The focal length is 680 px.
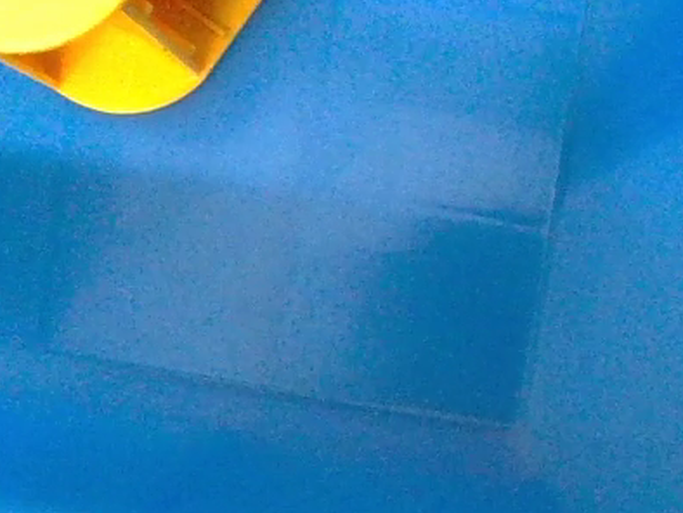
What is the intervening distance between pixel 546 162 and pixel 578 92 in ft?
0.042

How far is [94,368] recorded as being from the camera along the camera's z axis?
0.399ft

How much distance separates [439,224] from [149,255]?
0.168ft

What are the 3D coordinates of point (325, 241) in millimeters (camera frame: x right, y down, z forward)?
(-3, -2, 121)

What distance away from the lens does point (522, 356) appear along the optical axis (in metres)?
0.115

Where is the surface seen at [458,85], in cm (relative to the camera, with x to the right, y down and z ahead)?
(2.0, -2.9, 11.8)

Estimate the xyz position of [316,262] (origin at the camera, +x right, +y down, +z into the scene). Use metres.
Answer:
(-0.004, 0.001, 0.121)

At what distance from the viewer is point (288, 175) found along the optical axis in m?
0.122

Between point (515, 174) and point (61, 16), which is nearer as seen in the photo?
point (61, 16)

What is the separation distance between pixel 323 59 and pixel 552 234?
0.049m

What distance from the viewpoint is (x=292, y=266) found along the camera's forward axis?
0.399ft

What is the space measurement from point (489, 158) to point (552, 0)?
0.030m

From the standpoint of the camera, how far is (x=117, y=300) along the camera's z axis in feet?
0.411

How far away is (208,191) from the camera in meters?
0.123

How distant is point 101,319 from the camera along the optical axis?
12.6cm

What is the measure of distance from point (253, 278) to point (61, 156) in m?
0.040

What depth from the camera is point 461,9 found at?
0.390 ft

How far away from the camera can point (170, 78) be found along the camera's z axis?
0.373 feet

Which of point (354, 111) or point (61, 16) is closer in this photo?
point (61, 16)

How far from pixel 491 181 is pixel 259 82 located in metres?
0.043
